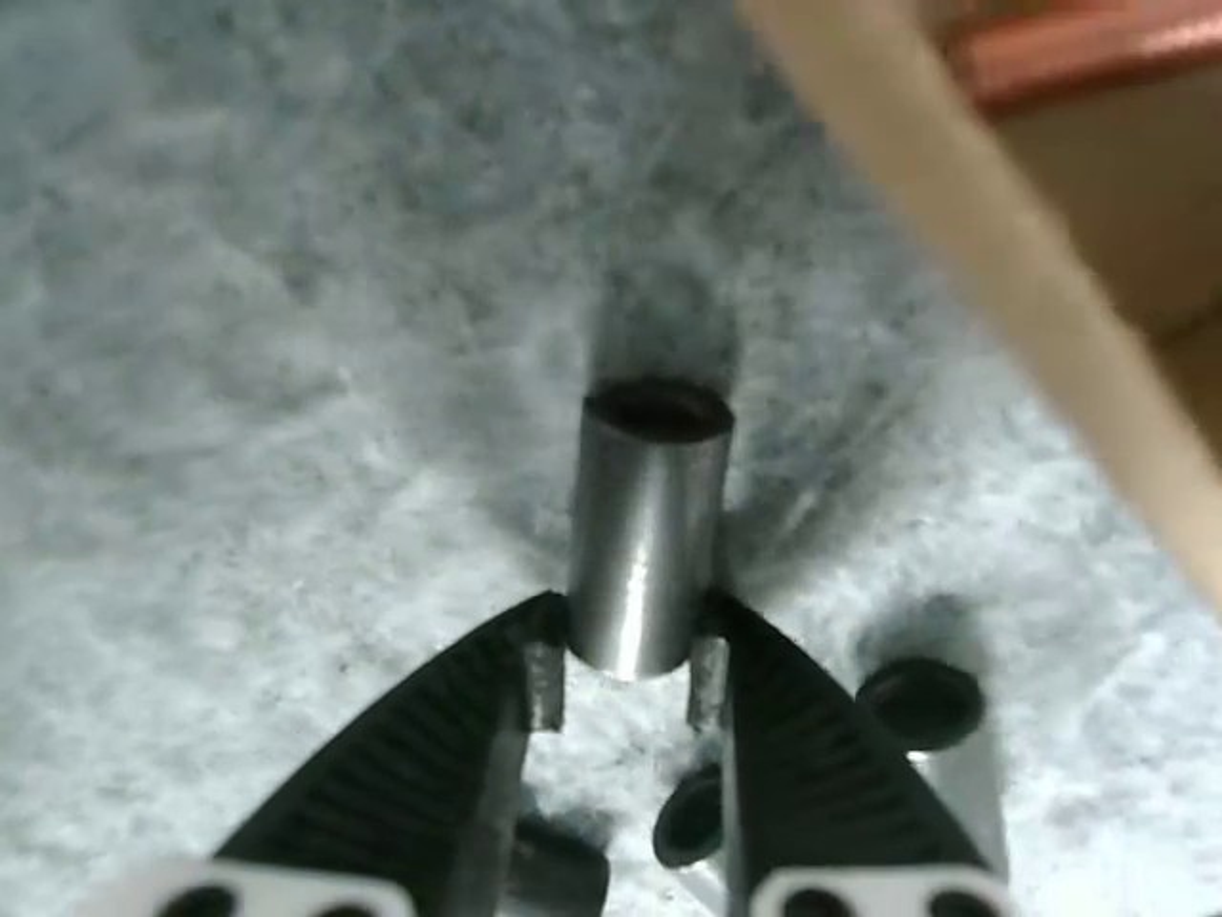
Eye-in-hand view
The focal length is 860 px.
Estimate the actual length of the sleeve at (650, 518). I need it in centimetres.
3.8 cm
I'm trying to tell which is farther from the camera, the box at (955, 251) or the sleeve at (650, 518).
the sleeve
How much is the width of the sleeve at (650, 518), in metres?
0.018 m
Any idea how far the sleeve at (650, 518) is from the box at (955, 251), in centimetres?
5.4 cm
